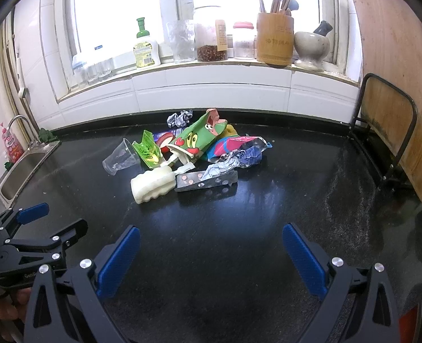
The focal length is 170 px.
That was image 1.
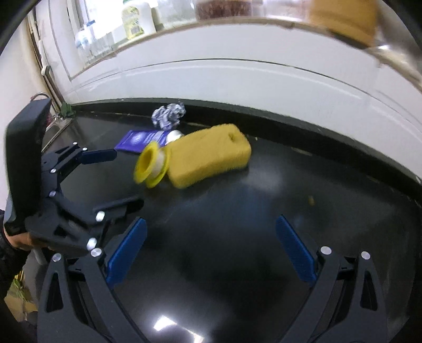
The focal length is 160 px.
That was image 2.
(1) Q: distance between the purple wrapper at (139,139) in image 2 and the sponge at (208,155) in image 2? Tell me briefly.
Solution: ~14.7 centimeters
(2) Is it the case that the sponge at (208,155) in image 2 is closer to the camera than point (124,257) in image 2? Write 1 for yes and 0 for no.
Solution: 0
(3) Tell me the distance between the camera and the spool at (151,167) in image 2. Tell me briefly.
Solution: Maybe 17.3 centimeters.
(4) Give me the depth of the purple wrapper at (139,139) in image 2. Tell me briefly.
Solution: Approximately 25.6 centimeters.
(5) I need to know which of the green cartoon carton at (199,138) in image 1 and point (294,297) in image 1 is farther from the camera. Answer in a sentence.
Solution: The green cartoon carton at (199,138) in image 1 is more distant.
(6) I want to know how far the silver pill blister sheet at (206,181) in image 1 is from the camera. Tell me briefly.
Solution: Somewhere near 30.0 centimeters.
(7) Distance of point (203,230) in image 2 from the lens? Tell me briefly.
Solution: 16.1 centimeters or so.
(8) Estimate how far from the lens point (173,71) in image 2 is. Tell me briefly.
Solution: Roughly 22.5 centimeters from the viewpoint.
